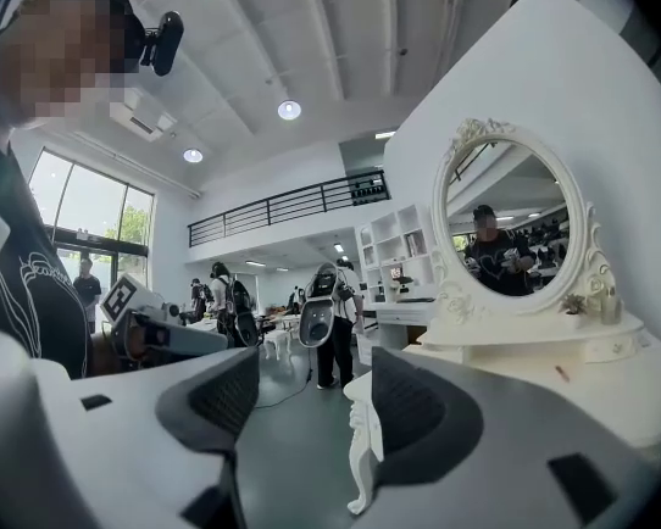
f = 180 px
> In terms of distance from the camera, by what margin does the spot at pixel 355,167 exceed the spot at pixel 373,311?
7.3 feet
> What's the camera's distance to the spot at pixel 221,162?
15.5 feet
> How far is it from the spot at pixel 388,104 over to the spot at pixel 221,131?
15.4 feet
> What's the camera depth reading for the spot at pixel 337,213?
13.7 feet
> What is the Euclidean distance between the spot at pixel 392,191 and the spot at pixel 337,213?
4.3 feet
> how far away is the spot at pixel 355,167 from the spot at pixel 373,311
12.4 feet
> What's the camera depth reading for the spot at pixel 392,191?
12.4 feet
